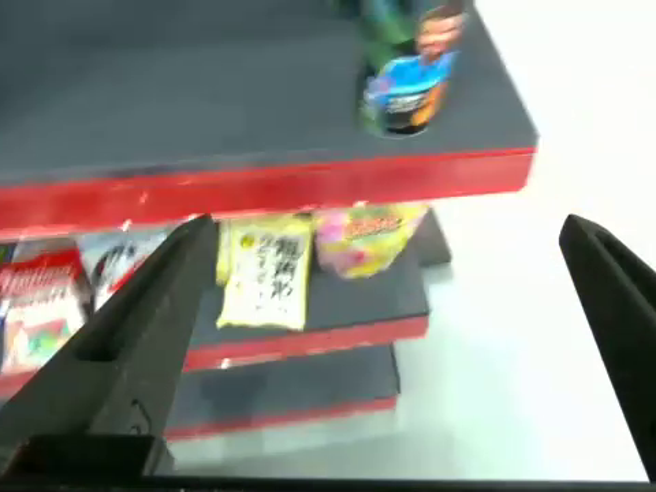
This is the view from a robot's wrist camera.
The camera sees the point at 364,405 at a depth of 110.3 cm.
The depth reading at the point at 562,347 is 130.7 cm.
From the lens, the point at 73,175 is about 32.7 cm away.
